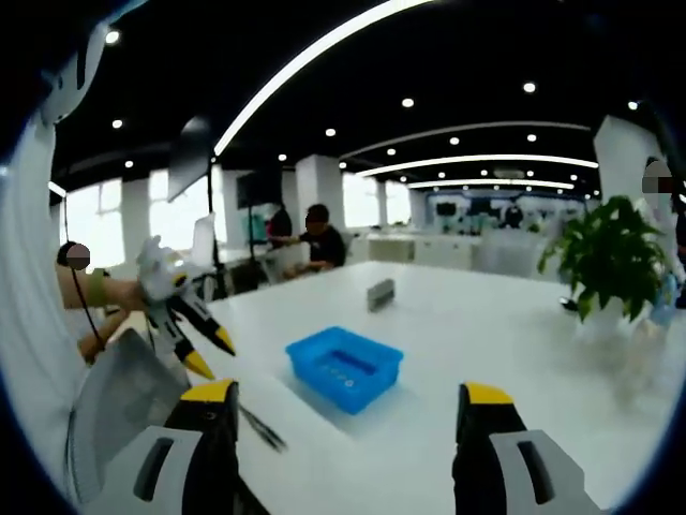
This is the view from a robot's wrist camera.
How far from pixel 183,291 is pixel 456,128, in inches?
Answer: ~159.0 inches
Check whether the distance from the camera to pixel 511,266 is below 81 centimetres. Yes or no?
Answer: no
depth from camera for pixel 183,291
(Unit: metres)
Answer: ~0.274 metres
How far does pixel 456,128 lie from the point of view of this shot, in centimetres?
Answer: ~281.1 centimetres
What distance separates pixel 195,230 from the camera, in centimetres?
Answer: ~95.7 centimetres
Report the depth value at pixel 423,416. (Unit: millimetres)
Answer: ~257 millimetres
